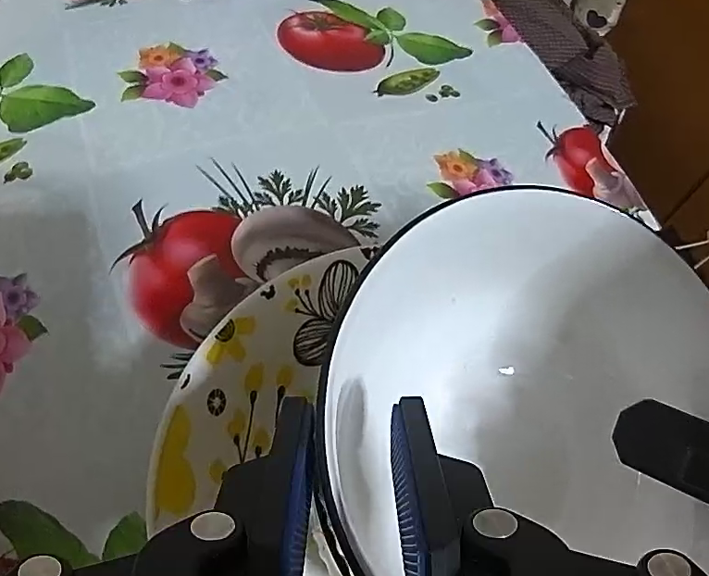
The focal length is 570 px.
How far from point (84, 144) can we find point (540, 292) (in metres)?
0.21

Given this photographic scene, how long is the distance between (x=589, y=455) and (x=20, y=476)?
0.19 meters

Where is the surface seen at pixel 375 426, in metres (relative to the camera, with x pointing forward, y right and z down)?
(0.135, 0.005, 0.034)

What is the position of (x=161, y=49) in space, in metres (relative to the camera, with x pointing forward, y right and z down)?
(0.291, -0.110, -0.135)

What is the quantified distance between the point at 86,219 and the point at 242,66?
0.434ft

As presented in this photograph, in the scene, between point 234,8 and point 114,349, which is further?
point 234,8

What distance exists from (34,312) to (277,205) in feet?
0.38

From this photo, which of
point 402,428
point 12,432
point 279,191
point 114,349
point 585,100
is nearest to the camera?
point 402,428

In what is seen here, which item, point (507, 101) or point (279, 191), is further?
point (507, 101)

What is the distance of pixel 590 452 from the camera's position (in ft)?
0.51

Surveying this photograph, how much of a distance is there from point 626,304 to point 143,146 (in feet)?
0.71

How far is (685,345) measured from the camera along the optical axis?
14.3cm

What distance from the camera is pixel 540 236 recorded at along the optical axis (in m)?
0.15

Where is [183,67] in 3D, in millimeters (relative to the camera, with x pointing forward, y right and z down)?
(288, -94, -121)

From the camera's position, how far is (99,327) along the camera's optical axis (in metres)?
0.20

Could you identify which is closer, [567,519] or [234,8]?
[567,519]

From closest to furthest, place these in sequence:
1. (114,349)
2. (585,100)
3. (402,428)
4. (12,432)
(402,428) < (12,432) < (114,349) < (585,100)

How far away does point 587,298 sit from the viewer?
156 mm

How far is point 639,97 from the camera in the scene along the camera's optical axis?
910 millimetres

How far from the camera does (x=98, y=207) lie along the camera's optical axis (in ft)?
0.75

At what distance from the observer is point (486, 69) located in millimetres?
357

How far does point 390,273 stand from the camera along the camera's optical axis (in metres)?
0.13

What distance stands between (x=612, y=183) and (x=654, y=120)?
0.73 m
